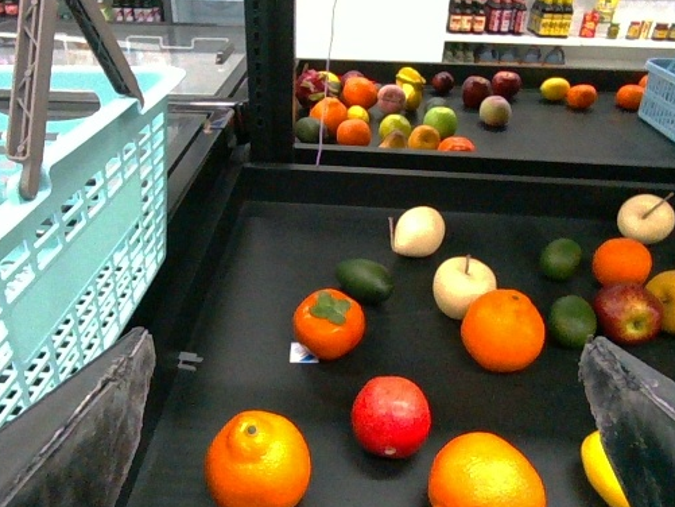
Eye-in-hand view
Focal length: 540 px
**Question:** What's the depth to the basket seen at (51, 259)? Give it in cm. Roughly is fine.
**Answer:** About 33 centimeters.

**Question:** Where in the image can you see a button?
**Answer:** I can't spot any button.

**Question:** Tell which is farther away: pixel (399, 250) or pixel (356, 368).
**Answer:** It would be pixel (399, 250).

